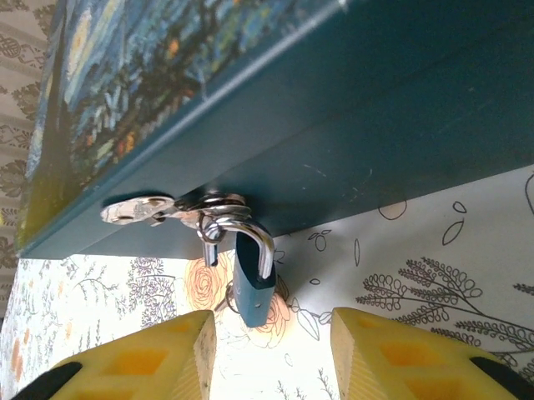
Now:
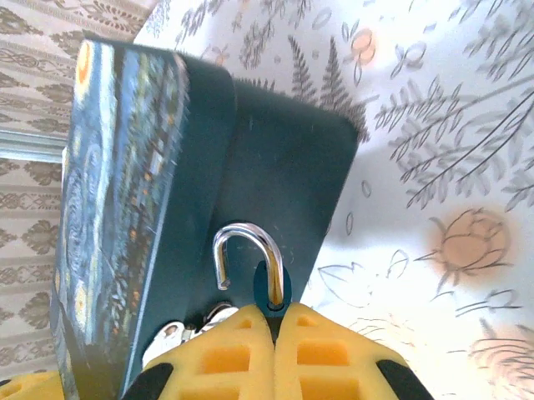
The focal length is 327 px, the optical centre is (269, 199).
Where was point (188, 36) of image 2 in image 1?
out of view
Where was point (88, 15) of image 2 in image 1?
out of view
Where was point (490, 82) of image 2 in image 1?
out of view
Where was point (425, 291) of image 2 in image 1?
out of view
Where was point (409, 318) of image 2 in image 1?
out of view
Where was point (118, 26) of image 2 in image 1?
out of view
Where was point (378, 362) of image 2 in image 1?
on the gripper
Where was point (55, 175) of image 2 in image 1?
out of view
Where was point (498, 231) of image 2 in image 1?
out of view
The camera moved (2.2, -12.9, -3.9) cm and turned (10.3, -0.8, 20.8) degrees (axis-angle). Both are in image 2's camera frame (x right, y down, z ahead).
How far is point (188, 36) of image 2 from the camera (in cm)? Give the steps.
Same point in image 1: out of view, so can't triangulate
Estimated depth ≈ 23.8 cm
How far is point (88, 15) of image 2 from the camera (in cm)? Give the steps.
Same point in image 1: out of view, so can't triangulate
Estimated depth ≈ 34.4 cm
